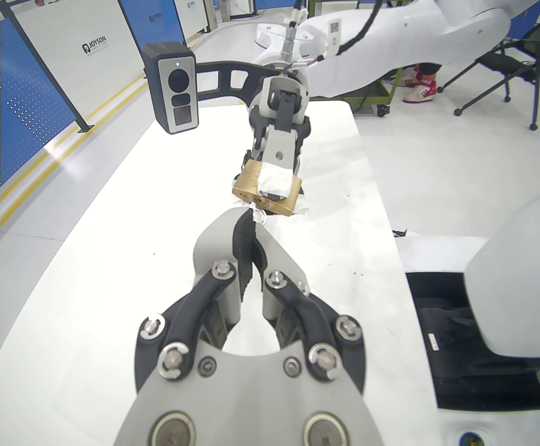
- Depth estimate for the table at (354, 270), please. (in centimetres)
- 28.6 centimetres
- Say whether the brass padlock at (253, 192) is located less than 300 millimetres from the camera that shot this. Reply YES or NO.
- YES
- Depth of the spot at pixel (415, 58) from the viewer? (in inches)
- 10.6 inches
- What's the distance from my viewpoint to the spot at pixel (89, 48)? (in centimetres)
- 184.1 centimetres
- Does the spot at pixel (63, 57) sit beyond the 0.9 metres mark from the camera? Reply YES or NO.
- YES
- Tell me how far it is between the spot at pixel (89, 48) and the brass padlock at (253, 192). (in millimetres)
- 2983 millimetres
